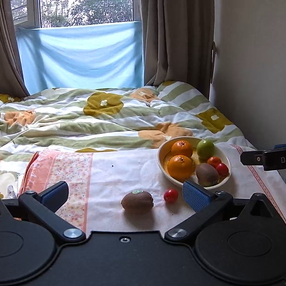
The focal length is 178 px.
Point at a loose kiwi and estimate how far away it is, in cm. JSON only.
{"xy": [137, 200], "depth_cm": 33.0}
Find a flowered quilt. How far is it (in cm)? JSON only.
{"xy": [92, 119], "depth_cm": 99.7}
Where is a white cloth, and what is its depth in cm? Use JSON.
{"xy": [128, 167], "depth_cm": 45.8}
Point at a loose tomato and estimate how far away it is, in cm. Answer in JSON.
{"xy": [171, 195], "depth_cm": 35.2}
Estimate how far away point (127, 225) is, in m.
0.323
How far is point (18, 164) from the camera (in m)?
0.739
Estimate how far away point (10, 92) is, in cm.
136.4
